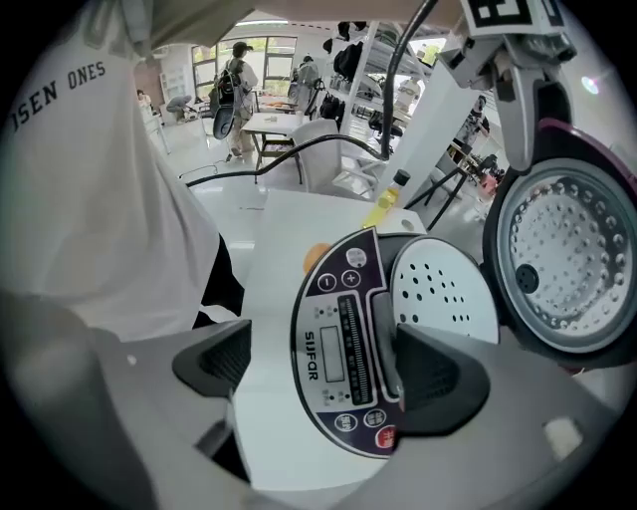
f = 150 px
Q: I want to know how far the dark button panel located at column 340, row 267 is from the camera.
[a] 186mm
[b] 270mm
[c] 129mm
A: [c]
Q: please estimate depth for the spot at pixel column 428, row 215
[a] 5209mm
[b] 2755mm
[c] 1456mm
A: [c]
Q: camera to the spot at pixel column 281, row 180 longer than camera to the spot at pixel column 318, row 364?
[a] No
[b] Yes
A: [b]
